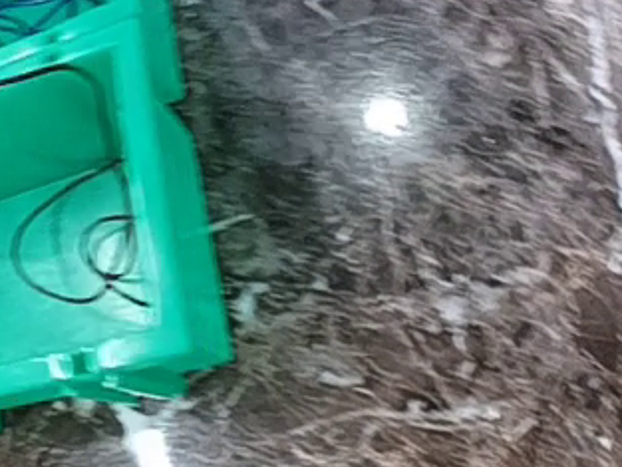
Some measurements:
(1) camera to the spot at (342, 464) distance pls
Solution: It's 243 mm away.
(2) At what distance from the camera does the spot at (307, 295) appear?
Solution: I'd say 265 mm.
(3) So how far away from us is the spot at (489, 458) in this picture?
Solution: Its depth is about 233 mm.
(4) depth of the spot at (471, 229)
Solution: The depth is 261 mm.
(5) How far is the spot at (428, 152) from me, looking through this camera?
Solution: Around 274 mm.
(6) What's the distance from my viewpoint to the spot at (301, 110)?
Solution: The spot at (301, 110) sits about 290 mm away.
(7) Range to the spot at (159, 237)?
Solution: Somewhere near 196 mm.
